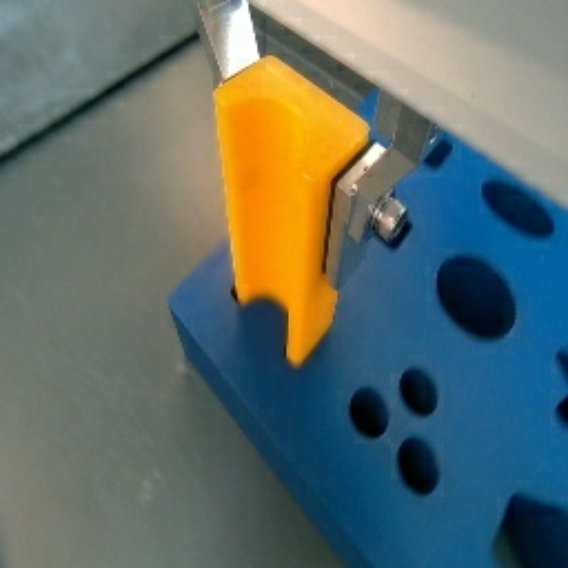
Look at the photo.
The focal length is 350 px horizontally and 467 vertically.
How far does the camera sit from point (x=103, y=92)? About 0.342 meters
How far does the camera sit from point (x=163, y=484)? About 0.194 meters
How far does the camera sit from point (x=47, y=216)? About 0.277 meters
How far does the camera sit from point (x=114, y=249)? About 0.263 meters
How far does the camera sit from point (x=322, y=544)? About 0.182 meters
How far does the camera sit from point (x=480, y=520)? About 0.141 meters
